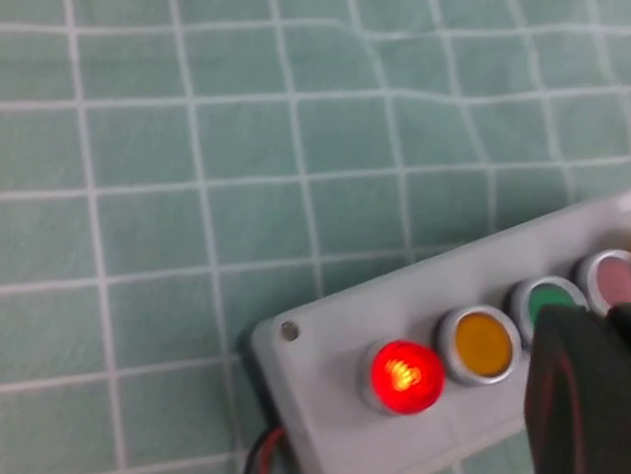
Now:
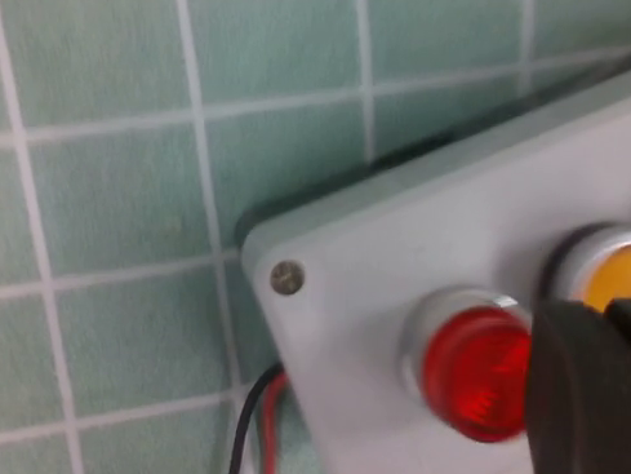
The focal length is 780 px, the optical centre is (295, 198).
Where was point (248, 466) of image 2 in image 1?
out of view
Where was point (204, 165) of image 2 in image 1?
[215, 301]
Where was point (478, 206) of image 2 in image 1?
[388, 298]
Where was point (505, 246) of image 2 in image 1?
[405, 322]
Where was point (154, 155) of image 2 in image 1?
[183, 293]
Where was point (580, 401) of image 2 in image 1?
on the gripper
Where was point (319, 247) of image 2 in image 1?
[302, 319]
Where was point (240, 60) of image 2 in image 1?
[240, 235]
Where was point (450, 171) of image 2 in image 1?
[373, 280]
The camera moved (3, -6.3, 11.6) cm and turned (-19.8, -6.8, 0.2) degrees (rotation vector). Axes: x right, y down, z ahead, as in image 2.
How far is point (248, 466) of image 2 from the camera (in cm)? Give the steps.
Same point in image 1: out of view, so can't triangulate
Depth ~ 23.0 cm
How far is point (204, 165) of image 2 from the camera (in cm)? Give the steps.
Same point in image 1: (215, 301)
Lens distortion: small
Corrected for the turn = (215, 301) rotated by (19.8, 6.8, -0.2) degrees = (308, 28)
Shift in y = 28 - 165 = -137 px
Pixels from centre = 28 - 198 = -170 px
Depth = (focal length * move down - pixels from centre * move ahead) / shift = (780 * (-6.3) - (-170) * 11.6) / (-137) = (-4914 - (-1972)) / (-137) = -2942 / (-137) = 21.5 cm
